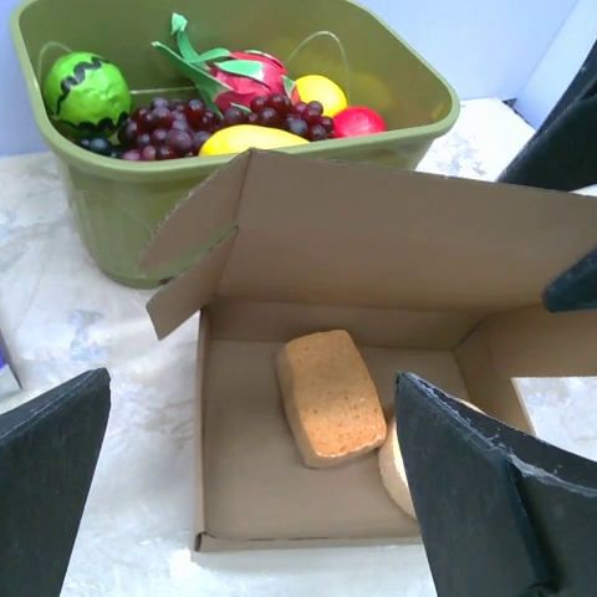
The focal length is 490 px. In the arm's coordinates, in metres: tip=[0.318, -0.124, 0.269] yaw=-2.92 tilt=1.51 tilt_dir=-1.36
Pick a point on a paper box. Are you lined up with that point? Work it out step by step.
Paper box: at (430, 266)
Spot straight below the gripper: (208, 549)
Offset right in the image ≈ 0.109 m
Offset up in the image ≈ 0.116 m
Image right, in the arm's axes = (cos(yaw), sin(yaw)) = (cos(-2.92), sin(-2.92)) = (-0.976, -0.220)
Image up, in the arm's axes = (-sin(yaw), cos(yaw)) = (0.220, -0.976)
Move = offset right · image right + offset up · image up = 0.109 · (-0.976, -0.220) + 0.116 · (0.220, -0.976) = (-0.081, -0.137) m
Target = tip + move = (0.318, -0.124) + (-0.081, -0.137) = (0.237, -0.261) m
Length of the move = √((-0.081)² + (-0.137)²) = 0.159 m
Lined up (within 0.02 m)? 0.159 ≥ 0.02, so no
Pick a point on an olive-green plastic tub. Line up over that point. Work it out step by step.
Olive-green plastic tub: at (117, 198)
Spot straight below the gripper: (208, 549)
Offset right in the image ≈ -0.089 m
Offset up in the image ≈ 0.209 m
Image right, in the arm's axes = (cos(yaw), sin(yaw)) = (cos(-2.92), sin(-2.92)) = (-0.976, -0.220)
Image up, in the arm's axes = (-sin(yaw), cos(yaw)) = (0.220, -0.976)
Move = offset right · image right + offset up · image up = -0.089 · (-0.976, -0.220) + 0.209 · (0.220, -0.976) = (0.133, -0.184) m
Target = tip + move = (0.318, -0.124) + (0.133, -0.184) = (0.451, -0.308) m
Length of the move = √(0.133² + (-0.184)²) = 0.227 m
Already lined up (within 0.02 m)? 0.227 ≥ 0.02, so no
